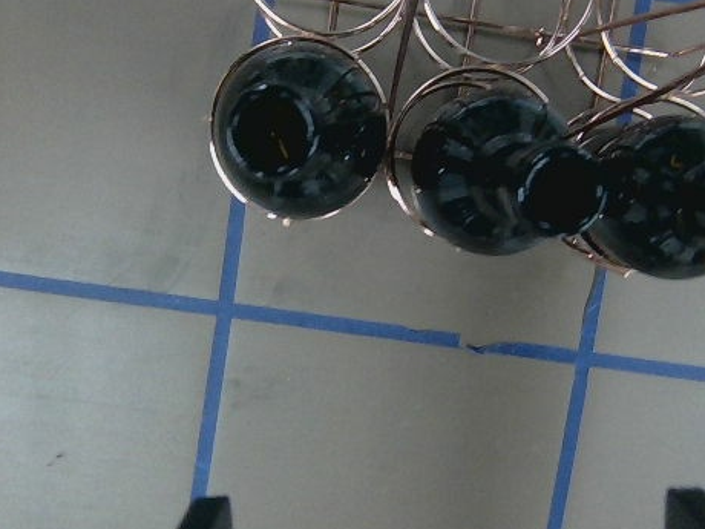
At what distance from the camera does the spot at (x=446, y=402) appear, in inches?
About 18.6 in
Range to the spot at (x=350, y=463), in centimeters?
About 47.6 cm
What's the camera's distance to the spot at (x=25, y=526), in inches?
About 19.0 in
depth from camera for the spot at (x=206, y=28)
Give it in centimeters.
About 44.7 cm
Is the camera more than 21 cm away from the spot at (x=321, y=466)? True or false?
True
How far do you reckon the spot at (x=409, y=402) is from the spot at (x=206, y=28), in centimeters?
About 27.2 cm
